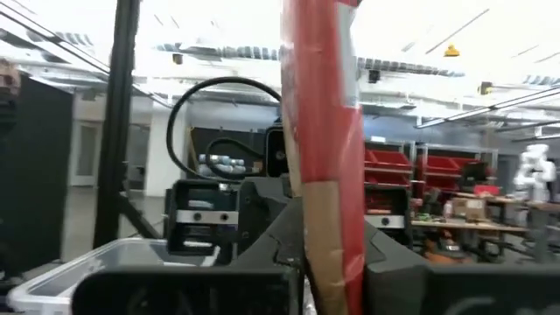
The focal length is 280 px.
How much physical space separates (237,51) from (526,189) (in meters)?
3.68

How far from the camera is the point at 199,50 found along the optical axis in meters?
3.87

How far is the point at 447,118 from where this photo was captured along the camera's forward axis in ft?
14.90

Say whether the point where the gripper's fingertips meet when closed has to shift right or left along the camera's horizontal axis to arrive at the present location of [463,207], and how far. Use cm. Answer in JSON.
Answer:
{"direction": "right", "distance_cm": 203.2}

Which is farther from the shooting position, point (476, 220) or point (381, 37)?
point (381, 37)

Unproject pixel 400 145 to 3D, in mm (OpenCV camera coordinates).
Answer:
(1855, -202, 4396)

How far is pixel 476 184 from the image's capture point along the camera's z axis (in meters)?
3.71

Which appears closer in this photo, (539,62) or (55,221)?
(55,221)

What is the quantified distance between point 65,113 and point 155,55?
1633 mm

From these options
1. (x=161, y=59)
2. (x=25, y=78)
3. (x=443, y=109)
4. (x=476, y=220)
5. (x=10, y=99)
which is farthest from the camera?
(x=443, y=109)

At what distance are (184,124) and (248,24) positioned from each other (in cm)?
180.0

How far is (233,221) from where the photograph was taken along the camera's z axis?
0.676 feet

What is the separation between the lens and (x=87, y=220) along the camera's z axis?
3534mm

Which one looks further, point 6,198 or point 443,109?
point 443,109

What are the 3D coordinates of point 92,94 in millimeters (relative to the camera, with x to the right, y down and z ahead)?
(-3026, -1019, 4472)

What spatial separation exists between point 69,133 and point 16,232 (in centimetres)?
99.8

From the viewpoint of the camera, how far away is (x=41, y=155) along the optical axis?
8.112ft

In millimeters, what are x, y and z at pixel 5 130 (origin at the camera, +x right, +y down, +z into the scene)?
(-2085, -210, 2113)

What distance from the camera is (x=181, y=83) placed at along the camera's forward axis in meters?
4.57

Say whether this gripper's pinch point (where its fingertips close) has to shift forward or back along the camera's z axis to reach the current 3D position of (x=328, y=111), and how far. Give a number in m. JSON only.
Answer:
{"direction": "back", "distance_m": 0.045}

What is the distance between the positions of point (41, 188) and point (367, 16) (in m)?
3.72

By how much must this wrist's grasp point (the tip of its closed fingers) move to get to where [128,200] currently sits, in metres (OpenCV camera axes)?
(-0.300, 0.061, 0.420)

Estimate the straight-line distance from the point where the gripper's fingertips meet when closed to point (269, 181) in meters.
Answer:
0.10

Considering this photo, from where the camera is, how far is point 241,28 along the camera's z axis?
3598 mm

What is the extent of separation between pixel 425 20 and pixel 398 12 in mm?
334

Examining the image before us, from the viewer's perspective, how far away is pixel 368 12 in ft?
10.28

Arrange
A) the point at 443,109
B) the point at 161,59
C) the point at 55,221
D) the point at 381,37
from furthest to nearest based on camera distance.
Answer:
the point at 443,109, the point at 161,59, the point at 381,37, the point at 55,221
